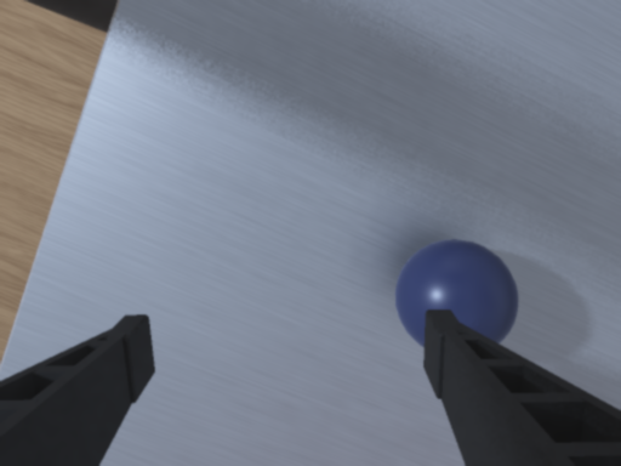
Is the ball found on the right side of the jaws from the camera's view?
Yes
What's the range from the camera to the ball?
Approx. 23.5 cm
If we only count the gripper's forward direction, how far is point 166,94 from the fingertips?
Approx. 15.2 cm
